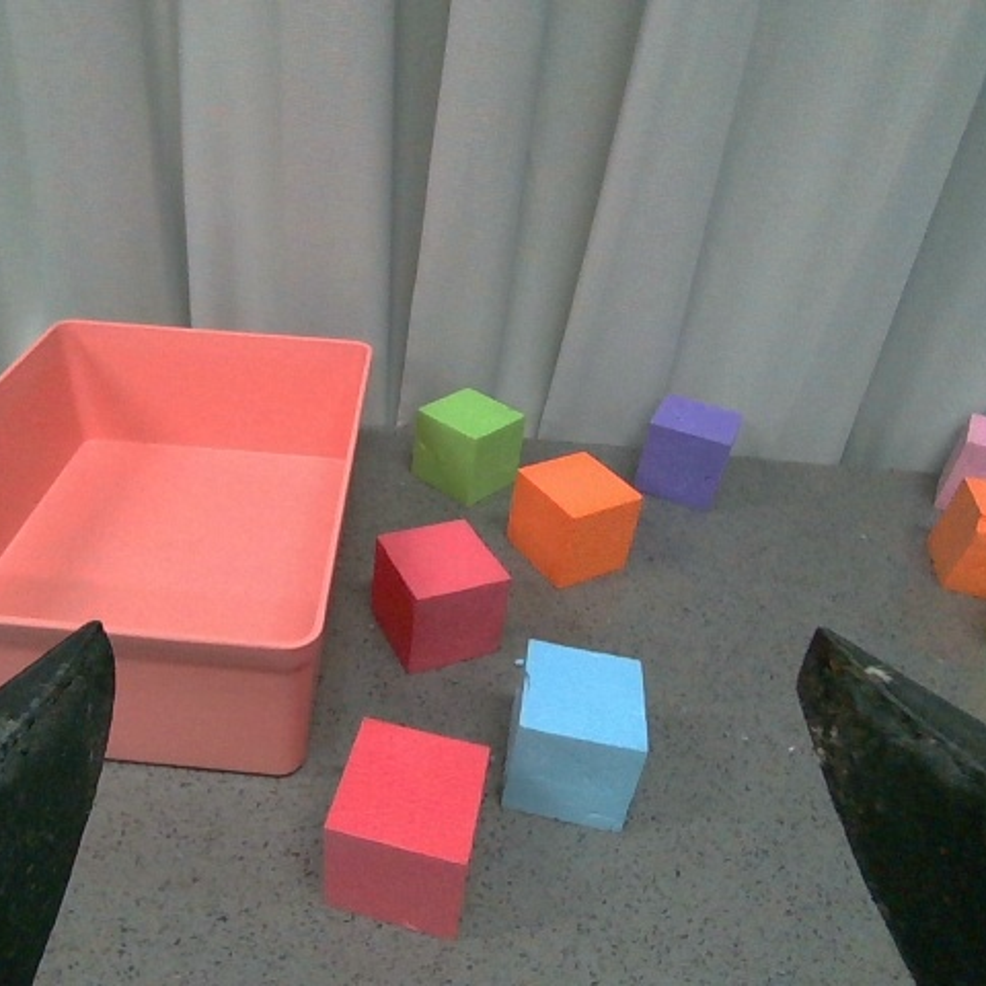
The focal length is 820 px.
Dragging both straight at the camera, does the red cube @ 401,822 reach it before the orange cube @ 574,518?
Yes
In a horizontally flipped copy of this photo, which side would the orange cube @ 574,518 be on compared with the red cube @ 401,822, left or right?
Left
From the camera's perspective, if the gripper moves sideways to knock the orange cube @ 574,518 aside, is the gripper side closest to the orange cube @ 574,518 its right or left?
Right
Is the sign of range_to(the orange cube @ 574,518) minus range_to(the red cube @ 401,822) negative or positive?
Positive
